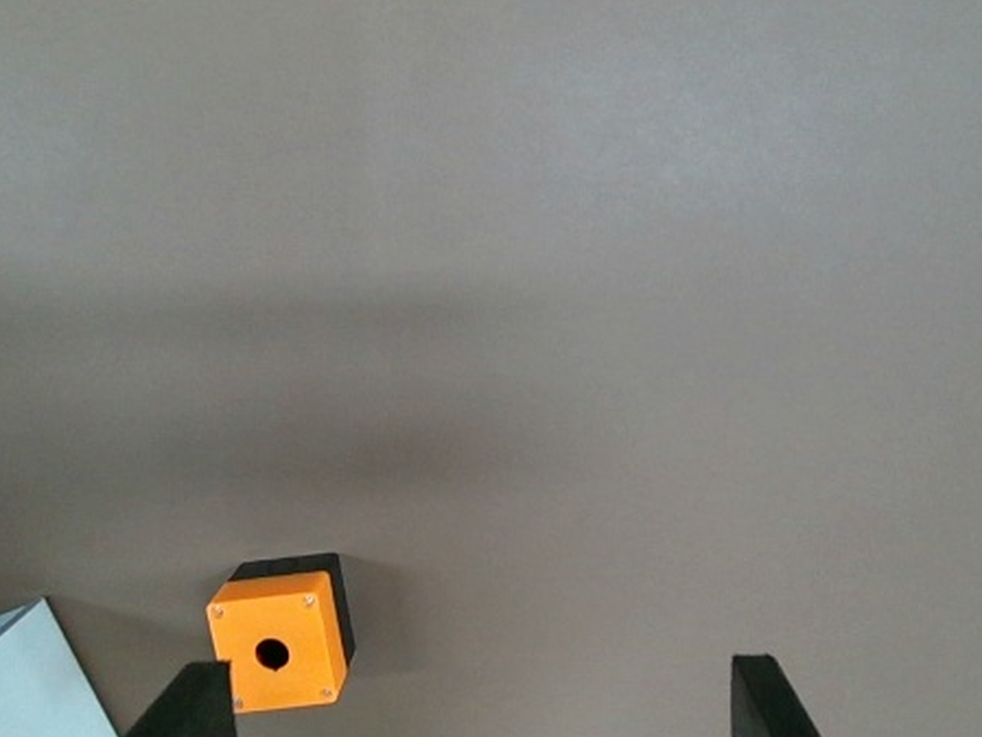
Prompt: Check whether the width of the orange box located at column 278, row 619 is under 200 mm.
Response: Yes

